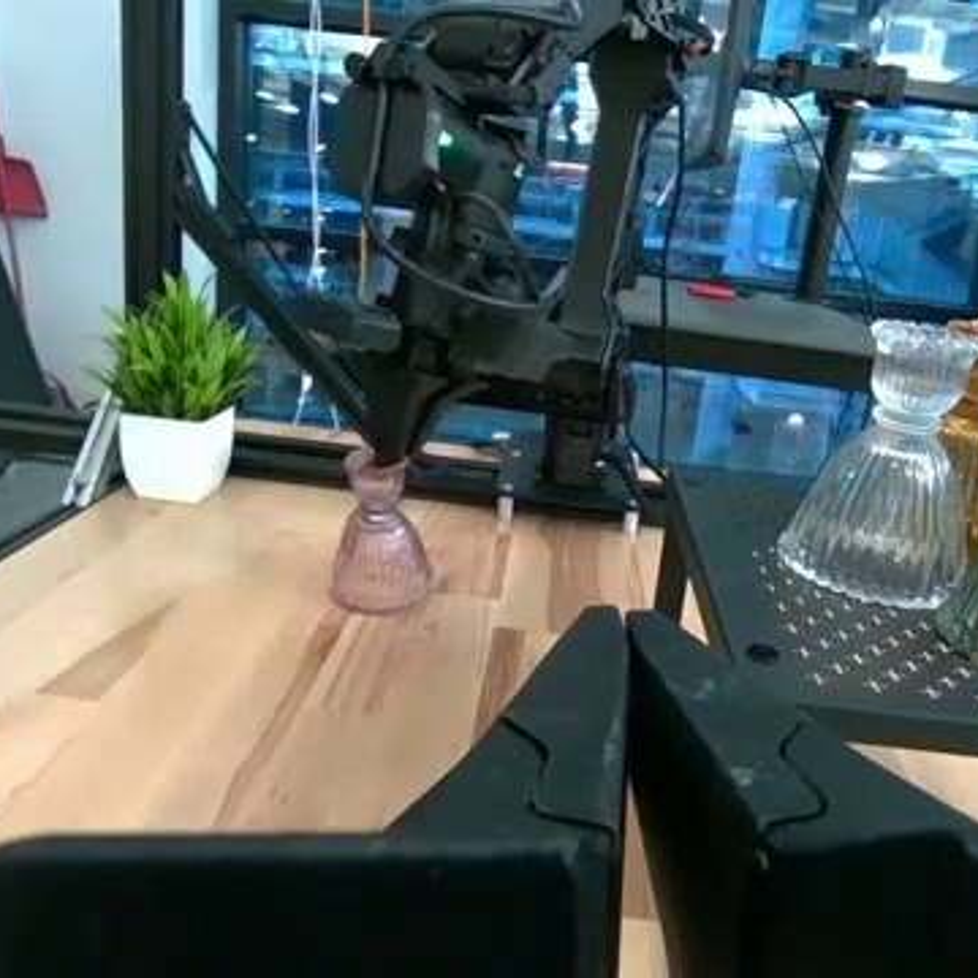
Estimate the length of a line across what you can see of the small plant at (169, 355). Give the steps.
Actual span ≈ 10.4 cm
Endpoints: (122, 312), (226, 409)
Span in pixels = √((226 - 122)² + (409 - 312)²) = 142 px
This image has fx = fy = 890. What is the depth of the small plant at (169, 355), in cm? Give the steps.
Depth = focal length × actual span / span in pixels = 890 × 10.4 / 142 = 65.2 cm
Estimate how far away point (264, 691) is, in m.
0.447
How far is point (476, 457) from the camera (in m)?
0.835
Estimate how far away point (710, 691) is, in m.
0.081
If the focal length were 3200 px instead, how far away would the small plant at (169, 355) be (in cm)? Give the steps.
Depth = focal length × actual span / span in pixels = 3200 × 10.4 / 142 = 234.4 cm
